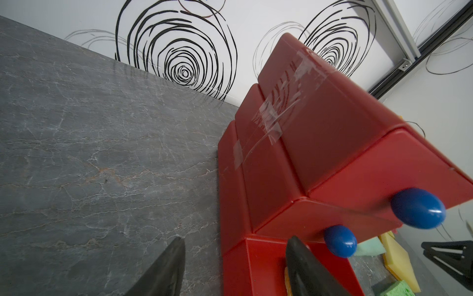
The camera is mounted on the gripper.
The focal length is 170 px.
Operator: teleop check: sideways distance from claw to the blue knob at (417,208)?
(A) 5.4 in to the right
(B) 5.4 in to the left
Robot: (A)
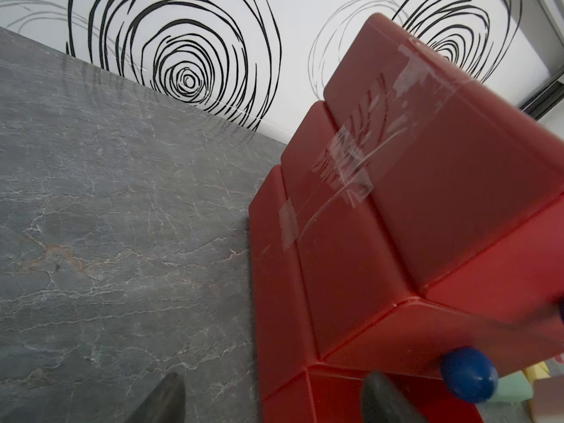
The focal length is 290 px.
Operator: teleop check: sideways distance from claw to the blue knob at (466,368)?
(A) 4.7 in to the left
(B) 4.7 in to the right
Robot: (B)
